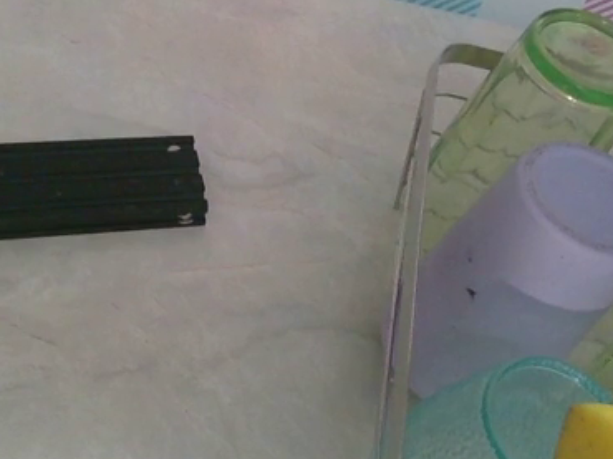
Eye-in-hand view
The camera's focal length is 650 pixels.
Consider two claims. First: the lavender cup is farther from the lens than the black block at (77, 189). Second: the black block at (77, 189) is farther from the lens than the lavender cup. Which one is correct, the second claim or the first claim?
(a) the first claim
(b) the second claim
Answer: b
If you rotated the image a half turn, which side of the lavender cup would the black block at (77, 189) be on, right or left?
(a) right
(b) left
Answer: a
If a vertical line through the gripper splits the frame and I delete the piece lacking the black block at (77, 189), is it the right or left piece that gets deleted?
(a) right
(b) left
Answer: a
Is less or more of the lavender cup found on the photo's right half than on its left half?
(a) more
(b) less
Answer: a
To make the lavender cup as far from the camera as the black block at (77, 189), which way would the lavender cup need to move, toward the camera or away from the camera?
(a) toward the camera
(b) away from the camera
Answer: b
